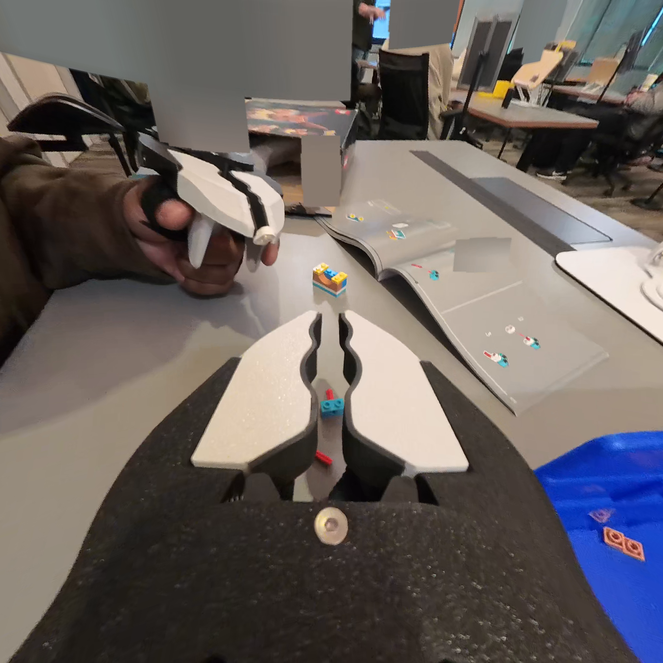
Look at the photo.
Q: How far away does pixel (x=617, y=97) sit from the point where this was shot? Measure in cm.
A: 301.3
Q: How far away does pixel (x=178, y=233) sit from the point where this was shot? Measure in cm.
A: 18.6
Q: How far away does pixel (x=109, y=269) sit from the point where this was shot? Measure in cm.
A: 26.4
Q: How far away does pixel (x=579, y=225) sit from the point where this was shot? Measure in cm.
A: 42.9
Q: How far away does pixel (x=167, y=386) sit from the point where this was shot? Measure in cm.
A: 20.6
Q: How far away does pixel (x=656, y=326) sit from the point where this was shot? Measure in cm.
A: 27.3
